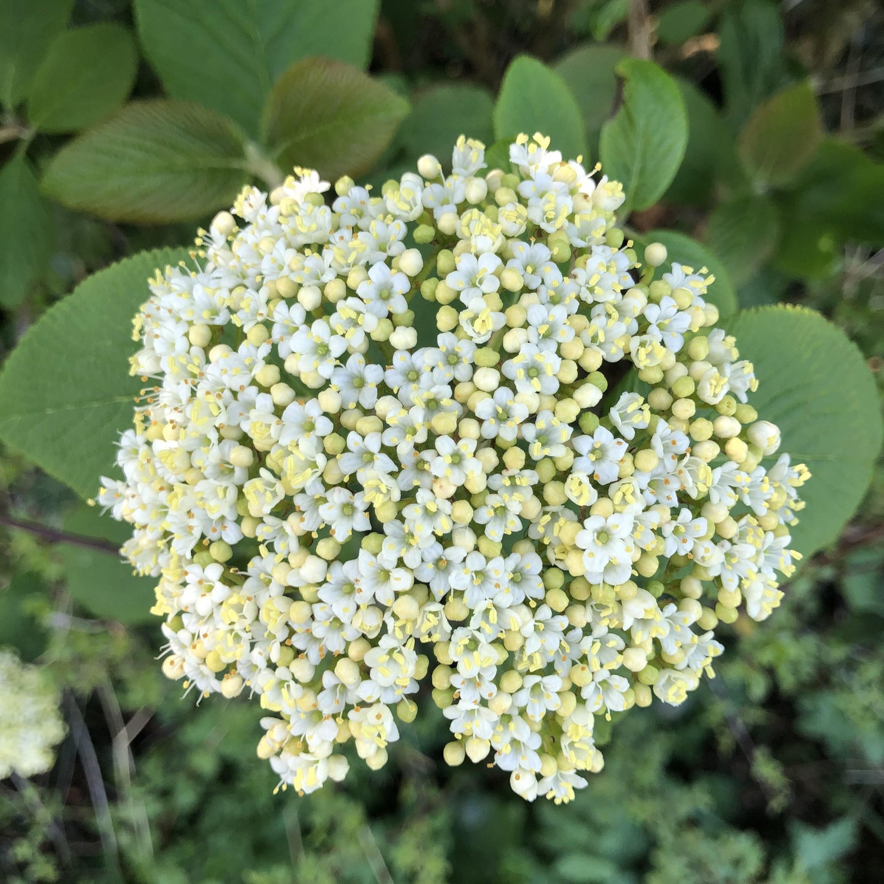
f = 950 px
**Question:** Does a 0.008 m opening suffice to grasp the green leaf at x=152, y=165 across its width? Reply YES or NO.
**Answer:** NO.

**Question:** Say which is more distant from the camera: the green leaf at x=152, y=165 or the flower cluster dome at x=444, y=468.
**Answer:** green leaf

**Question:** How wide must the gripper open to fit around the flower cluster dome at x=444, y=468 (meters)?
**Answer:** 0.084

